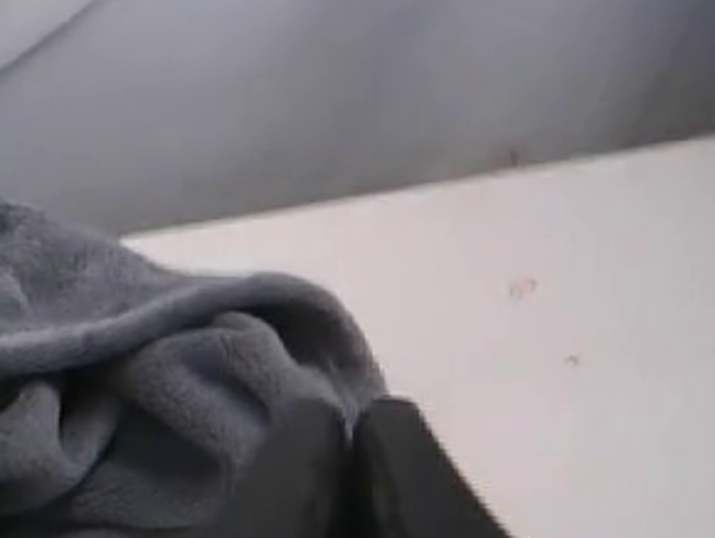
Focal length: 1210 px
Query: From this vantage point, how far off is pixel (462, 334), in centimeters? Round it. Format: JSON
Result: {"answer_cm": 55}
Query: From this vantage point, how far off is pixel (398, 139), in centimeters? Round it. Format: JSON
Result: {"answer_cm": 91}
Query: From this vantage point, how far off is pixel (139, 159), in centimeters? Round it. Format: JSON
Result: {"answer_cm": 93}
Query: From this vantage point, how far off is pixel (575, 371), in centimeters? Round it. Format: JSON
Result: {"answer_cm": 51}
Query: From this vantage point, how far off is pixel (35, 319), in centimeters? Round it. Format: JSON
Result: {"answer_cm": 49}
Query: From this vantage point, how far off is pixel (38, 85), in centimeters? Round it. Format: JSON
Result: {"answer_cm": 90}
